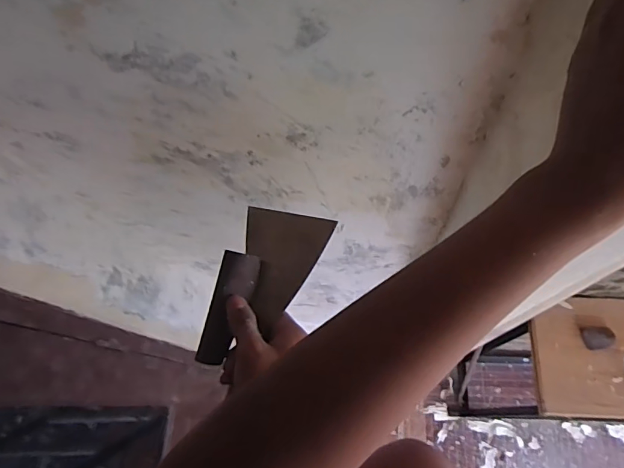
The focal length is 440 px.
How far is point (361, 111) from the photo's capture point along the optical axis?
0.52m

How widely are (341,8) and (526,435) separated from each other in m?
2.34

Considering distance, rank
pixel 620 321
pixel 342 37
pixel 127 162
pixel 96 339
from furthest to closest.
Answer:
pixel 620 321 → pixel 96 339 → pixel 127 162 → pixel 342 37

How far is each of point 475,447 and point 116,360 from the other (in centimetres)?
187.4

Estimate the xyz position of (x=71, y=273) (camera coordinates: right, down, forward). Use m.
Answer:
(-0.409, 0.067, 0.781)

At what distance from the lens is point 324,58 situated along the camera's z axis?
1.474ft

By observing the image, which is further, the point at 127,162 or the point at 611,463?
the point at 611,463

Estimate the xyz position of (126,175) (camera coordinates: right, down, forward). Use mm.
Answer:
(-297, -95, 729)

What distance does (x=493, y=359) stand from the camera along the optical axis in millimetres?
2227

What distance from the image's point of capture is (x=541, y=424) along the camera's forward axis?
2120mm

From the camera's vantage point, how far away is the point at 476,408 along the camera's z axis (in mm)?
2193

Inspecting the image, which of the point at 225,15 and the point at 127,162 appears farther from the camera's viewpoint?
the point at 127,162

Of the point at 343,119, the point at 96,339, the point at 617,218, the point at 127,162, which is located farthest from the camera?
the point at 96,339

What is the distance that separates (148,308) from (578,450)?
2156mm

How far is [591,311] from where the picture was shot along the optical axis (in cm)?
114.7

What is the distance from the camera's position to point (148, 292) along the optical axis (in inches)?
43.54

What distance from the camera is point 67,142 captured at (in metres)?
0.65

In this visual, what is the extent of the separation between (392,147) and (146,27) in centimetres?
32.1

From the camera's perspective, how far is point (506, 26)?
394mm

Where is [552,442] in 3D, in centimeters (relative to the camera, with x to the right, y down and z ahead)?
(118.2, 102.6, 209.6)

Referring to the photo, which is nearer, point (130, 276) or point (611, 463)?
point (130, 276)

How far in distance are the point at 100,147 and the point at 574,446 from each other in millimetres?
2437

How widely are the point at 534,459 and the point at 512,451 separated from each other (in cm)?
10.3
